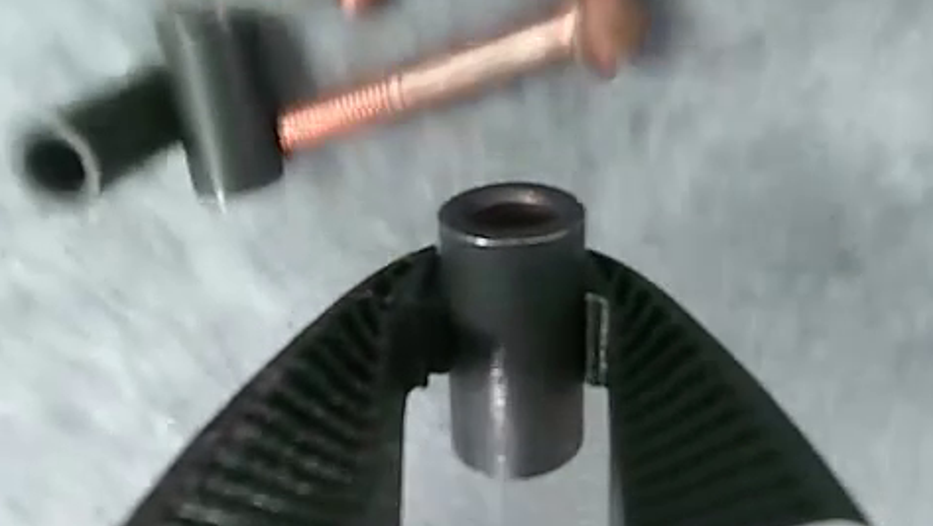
1. I'm curious how wide the black sleeve at (x=514, y=331) is. Tell me briefly.
Best guess: 0.018 m.
2. The length of the black sleeve at (x=514, y=331) is what? Tell me briefly.
I'd guess 0.043 m.
3. The single bolt at (x=457, y=67) or the black sleeve at (x=514, y=331): which one is nearer the camera? Tell me briefly.
The black sleeve is in front.
